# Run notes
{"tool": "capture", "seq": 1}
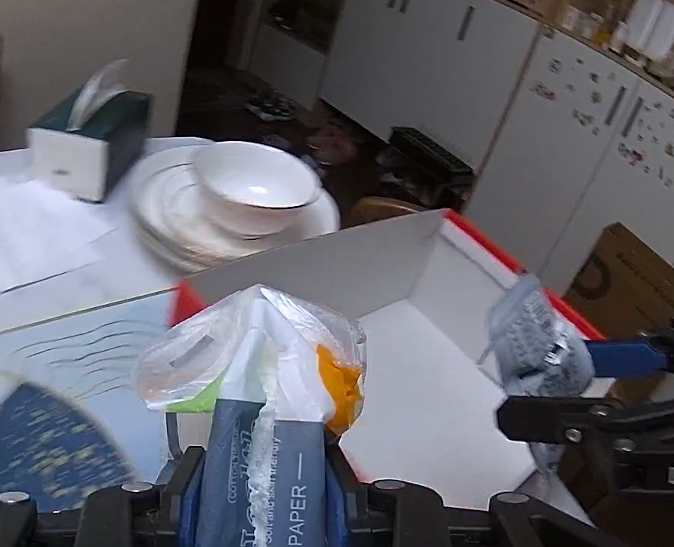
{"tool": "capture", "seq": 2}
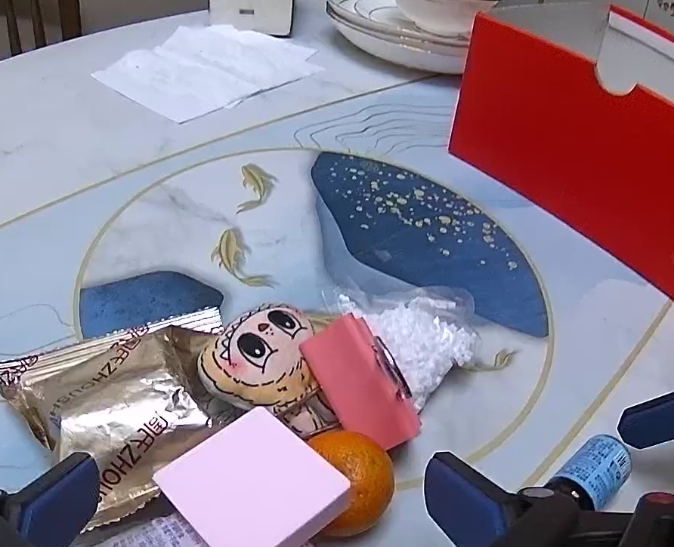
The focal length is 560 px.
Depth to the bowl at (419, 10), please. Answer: About 49cm
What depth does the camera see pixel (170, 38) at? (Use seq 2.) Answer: About 53cm
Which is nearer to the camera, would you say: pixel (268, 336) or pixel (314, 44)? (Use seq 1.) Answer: Pixel (268, 336)
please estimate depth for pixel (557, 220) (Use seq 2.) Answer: About 36cm
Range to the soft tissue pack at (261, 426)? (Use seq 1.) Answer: About 12cm
